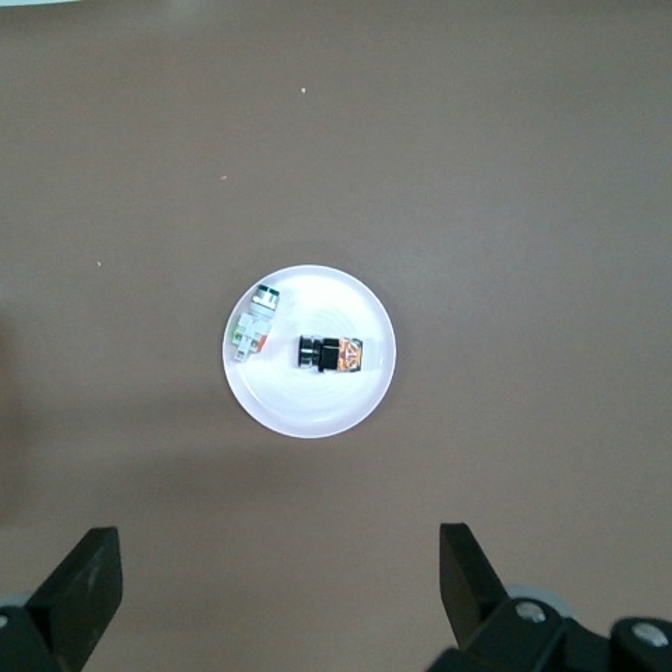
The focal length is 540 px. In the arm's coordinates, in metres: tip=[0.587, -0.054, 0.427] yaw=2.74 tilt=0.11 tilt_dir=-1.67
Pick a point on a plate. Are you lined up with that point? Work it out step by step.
Plate: at (298, 402)
Going straight down, the gripper lands at: (315, 389)
Offset right in the picture ≈ -0.019 m
Offset up in the picture ≈ -0.015 m
Picture right, in the arm's axes = (cos(yaw), sin(yaw)) = (cos(2.74), sin(2.74)) = (-0.920, 0.391)
Picture up, in the arm's axes = (-sin(yaw), cos(yaw)) = (-0.391, -0.920)
Move = offset right × picture right + offset up × picture up = -0.019 × (-0.920, 0.391) + (-0.015) × (-0.391, -0.920) = (0.023, 0.006) m
Target = tip + move = (0.587, -0.054) + (0.023, 0.006) = (0.610, -0.048) m
Length of the move = √(0.023² + 0.006²) = 0.024 m
Lined up (within 0.02 m)? 0.024 ≥ 0.02, so no
